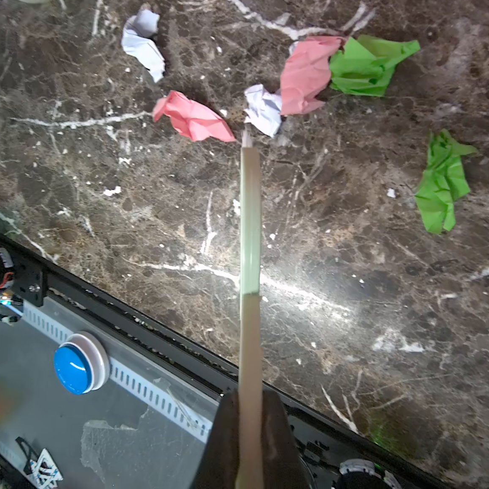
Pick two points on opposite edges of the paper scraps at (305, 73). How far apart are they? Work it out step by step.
Physical size ≈ 4.0 cm
Opposite edges: (284, 66), (329, 82)
Apparent size = √((329 − 284)² + (82 − 66)²) = 48 px
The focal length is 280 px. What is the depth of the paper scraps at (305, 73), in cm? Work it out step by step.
Distance from the camera = focal length × physical size / apparent size = 280 × 4.0 / 48 = 23.3 cm
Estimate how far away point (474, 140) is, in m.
0.22
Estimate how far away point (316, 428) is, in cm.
31.0
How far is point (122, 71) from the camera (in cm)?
33.0
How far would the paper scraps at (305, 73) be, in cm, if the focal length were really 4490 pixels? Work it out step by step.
Distance from the camera = focal length × physical size / apparent size = 4490 × 4.0 / 48 = 374.2 cm
